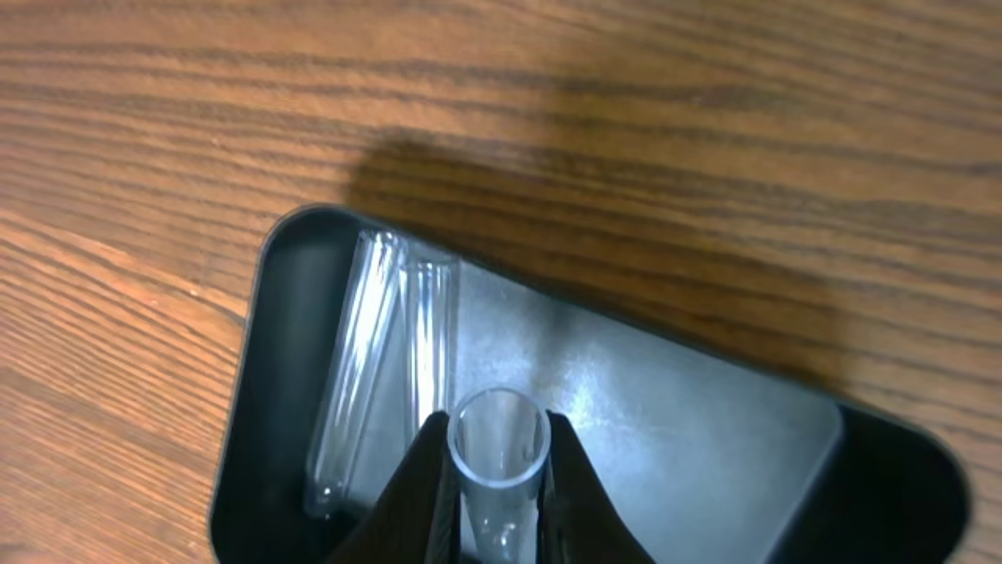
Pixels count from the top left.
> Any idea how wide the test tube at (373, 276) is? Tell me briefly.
The test tube at (373, 276): about 1.6 centimetres.
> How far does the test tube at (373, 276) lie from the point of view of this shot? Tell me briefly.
Roughly 17.3 centimetres.
